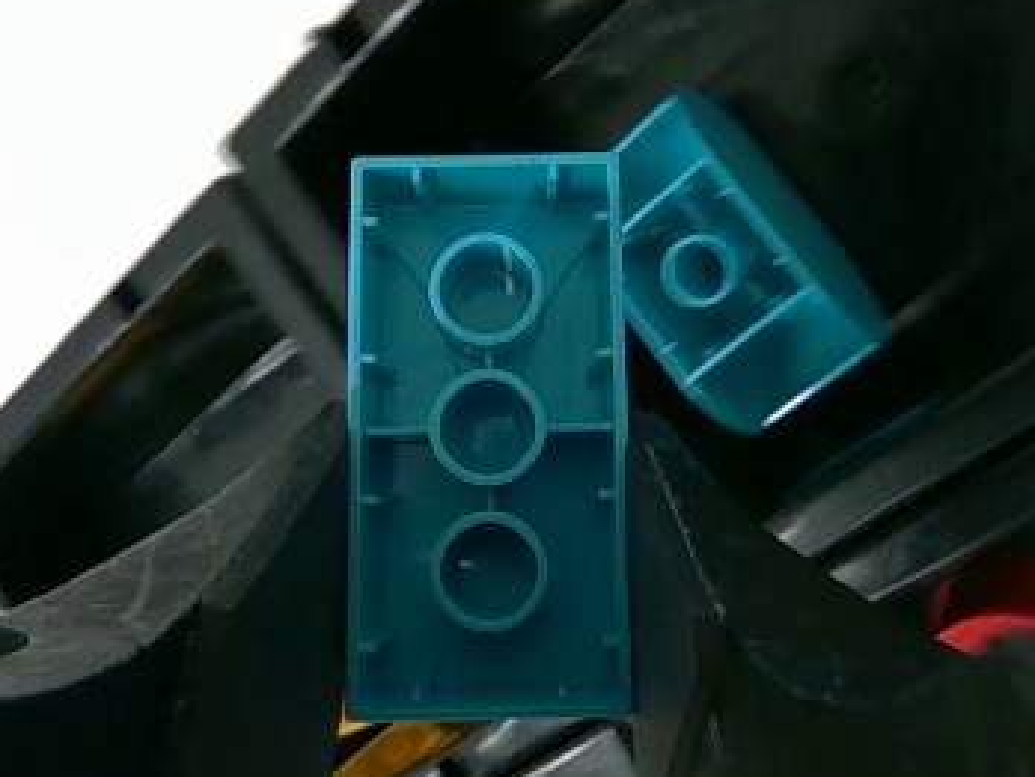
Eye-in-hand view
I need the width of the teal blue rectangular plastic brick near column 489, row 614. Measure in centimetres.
Around 3.1cm.
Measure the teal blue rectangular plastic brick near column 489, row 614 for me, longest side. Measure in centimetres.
Around 6.2cm.
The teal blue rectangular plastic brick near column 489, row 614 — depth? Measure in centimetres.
Around 12.8cm.
